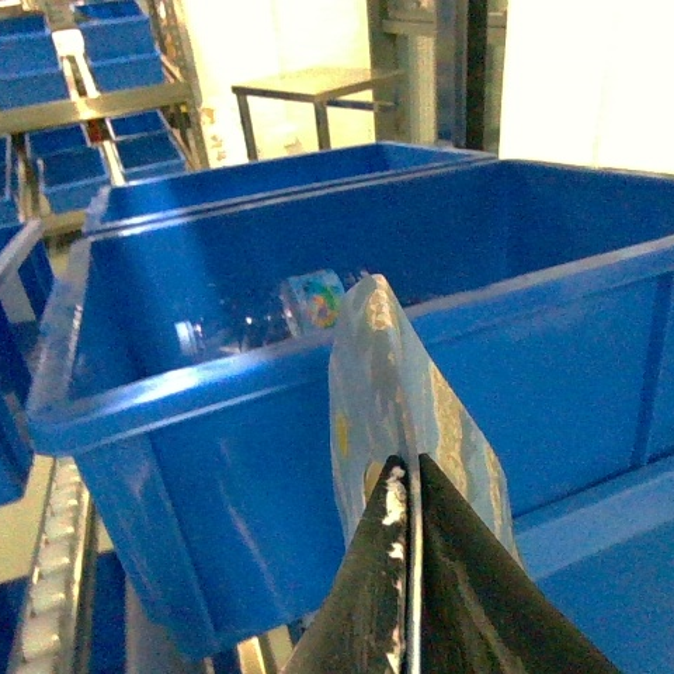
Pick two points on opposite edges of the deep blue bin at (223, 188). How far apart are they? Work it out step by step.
Actual span ≈ 47.8 cm
Edge pixels: (90, 211), (455, 149)
Apparent span = √((455 − 90)² + (211 − 149)²) = 370 px
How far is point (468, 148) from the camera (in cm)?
79.2
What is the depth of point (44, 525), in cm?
46.3
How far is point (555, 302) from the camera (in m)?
0.286
